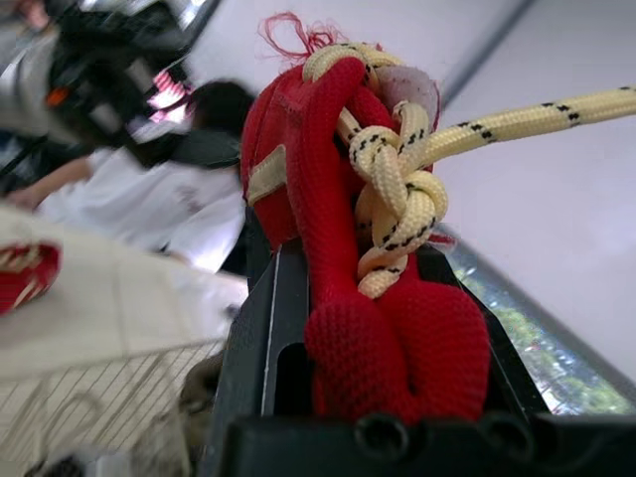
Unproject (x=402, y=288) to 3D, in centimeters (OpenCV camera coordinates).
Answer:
(1.4, 0.9, 6.5)

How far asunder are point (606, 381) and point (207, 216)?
36.92 inches

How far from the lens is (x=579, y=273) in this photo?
2.678 ft

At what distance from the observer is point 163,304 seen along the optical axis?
2.211ft

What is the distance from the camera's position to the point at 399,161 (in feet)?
0.23

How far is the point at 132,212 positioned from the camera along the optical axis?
95.0 centimetres

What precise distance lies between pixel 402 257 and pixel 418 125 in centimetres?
2.5

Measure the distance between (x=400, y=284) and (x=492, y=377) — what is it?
0.81 inches

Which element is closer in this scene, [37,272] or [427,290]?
[427,290]

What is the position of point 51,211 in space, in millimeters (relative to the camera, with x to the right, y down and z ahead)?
(-666, -62, 971)

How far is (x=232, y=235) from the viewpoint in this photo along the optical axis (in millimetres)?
979

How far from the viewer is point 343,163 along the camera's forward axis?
0.08 m

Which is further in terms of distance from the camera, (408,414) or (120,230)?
(120,230)

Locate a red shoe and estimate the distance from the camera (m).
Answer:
(343,228), 0.072 m

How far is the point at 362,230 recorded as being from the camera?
0.245ft

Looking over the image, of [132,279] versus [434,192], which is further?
[132,279]

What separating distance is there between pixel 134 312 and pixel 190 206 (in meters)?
0.41

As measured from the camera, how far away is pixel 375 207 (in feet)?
0.23
